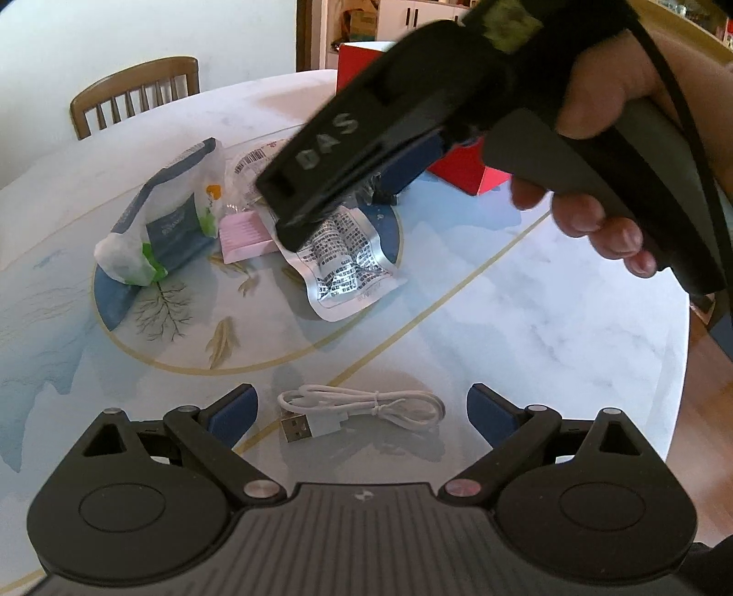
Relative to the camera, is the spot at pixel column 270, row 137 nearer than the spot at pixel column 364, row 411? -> no
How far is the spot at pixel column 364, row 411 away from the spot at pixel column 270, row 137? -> I'd say 12.5 inches.
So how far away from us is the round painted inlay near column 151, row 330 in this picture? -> Somewhere near 6.8 inches.
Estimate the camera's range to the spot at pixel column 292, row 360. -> Estimated at 6.7 inches.
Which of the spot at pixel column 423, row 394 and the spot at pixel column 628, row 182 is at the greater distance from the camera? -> It would be the spot at pixel column 423, row 394.
